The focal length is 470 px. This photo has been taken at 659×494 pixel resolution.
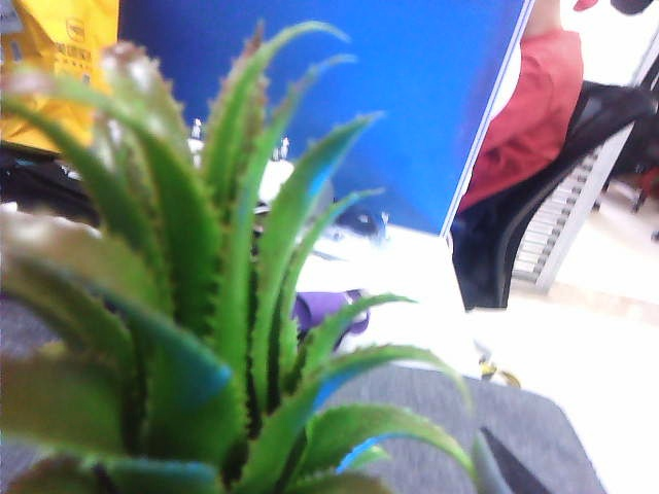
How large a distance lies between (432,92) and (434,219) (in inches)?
6.69

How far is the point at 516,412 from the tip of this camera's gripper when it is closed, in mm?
289

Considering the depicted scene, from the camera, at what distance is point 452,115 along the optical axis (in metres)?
0.590

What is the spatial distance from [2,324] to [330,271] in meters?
0.263

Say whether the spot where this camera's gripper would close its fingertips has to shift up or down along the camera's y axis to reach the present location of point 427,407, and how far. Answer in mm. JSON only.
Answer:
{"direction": "down", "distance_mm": 70}

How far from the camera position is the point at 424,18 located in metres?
0.547

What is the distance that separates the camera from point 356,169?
0.632 metres

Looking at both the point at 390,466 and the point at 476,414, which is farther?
the point at 476,414

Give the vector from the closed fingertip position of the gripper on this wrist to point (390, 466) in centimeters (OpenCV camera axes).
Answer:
(4.0, 8.9, 17.7)

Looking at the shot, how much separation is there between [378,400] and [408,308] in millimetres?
149

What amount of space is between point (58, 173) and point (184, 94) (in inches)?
10.15

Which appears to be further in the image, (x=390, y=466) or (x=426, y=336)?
(x=426, y=336)

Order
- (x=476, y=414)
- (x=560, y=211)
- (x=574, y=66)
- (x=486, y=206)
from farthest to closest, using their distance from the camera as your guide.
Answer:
(x=560, y=211) > (x=486, y=206) > (x=574, y=66) > (x=476, y=414)

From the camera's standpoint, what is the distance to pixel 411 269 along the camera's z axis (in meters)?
0.520

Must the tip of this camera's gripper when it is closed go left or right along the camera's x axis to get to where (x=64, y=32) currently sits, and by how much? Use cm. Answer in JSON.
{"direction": "left", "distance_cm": 25.4}

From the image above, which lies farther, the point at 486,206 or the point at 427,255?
the point at 486,206

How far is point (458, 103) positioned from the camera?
58.3cm

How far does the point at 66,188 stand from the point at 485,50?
470 millimetres

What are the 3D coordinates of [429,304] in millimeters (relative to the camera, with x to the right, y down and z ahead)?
(91, 56, 465)

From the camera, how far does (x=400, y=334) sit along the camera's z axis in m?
0.408

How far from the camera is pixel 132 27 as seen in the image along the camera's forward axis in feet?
1.882

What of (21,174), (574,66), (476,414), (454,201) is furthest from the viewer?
(574,66)

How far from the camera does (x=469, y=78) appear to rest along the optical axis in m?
0.571

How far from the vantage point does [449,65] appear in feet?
1.857

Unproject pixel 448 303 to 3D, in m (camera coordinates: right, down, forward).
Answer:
(0.112, 0.056, 0.475)

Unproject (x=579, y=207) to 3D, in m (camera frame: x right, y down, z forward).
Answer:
(0.896, -0.153, 1.747)

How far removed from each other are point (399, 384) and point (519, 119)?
2.585 ft
